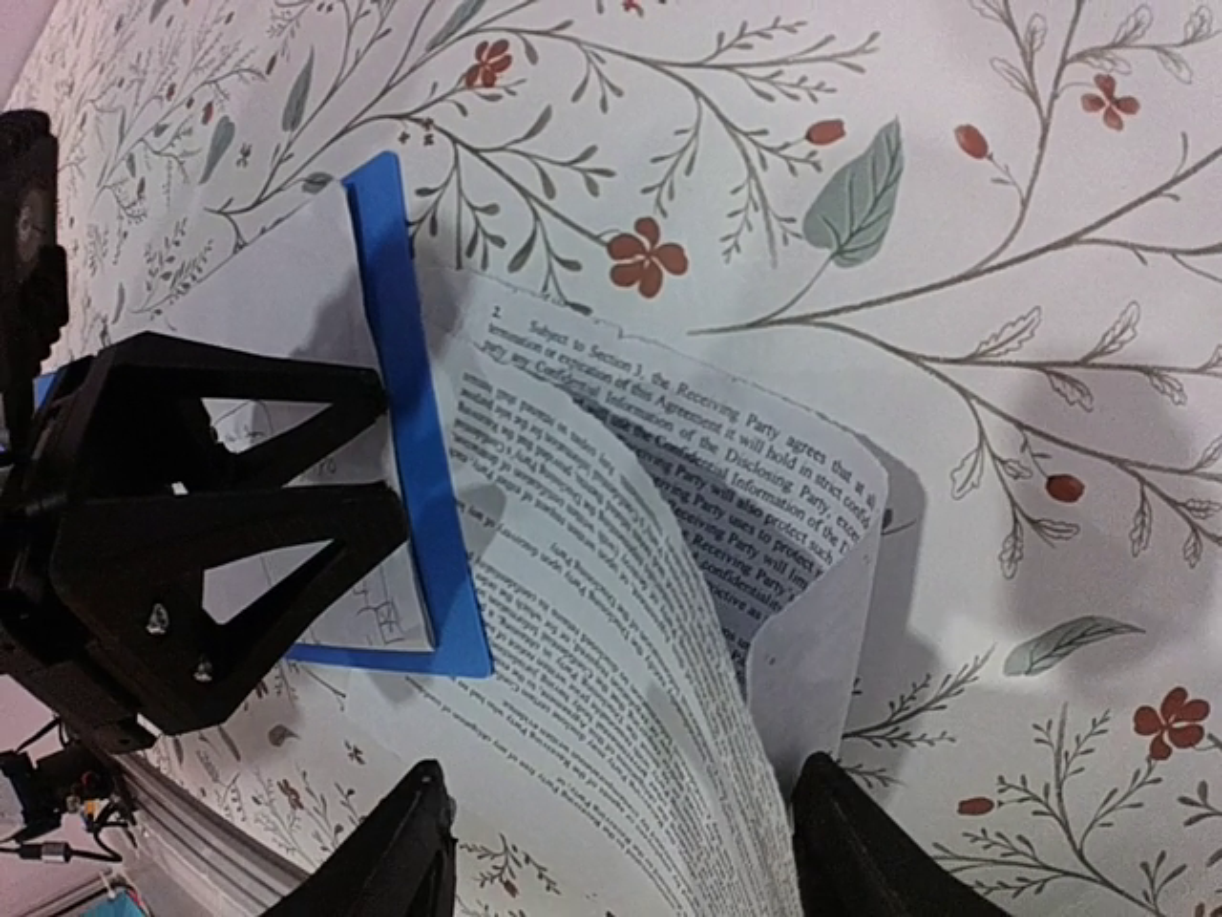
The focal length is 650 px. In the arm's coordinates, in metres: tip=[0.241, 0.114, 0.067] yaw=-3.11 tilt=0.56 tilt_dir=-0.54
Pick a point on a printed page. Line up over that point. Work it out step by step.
Printed page: pixel (774, 495)
Going straight down, the gripper lands at: (712, 682)
Gap right in the picture ~ 0.007 m
Gap up in the picture ~ 0.037 m
Picture right, in the arm's axes = (cos(yaw), sin(yaw)) = (cos(-3.11), sin(-3.11)) = (-1.000, -0.032)
Picture up, in the arm's axes = (-sin(yaw), cos(yaw)) = (0.032, -1.000)
Move = gap right * picture right + gap up * picture up = 0.007 * (-1.000, -0.032) + 0.037 * (0.032, -1.000) = (-0.006, -0.037) m
Goal = tip + move = (0.241, 0.114) + (-0.006, -0.037) = (0.235, 0.077) m
Distance to move = sqrt((-0.006)**2 + (-0.037)**2) = 0.037 m
Already lined up (within 0.02 m)? 0.037 >= 0.02, so no
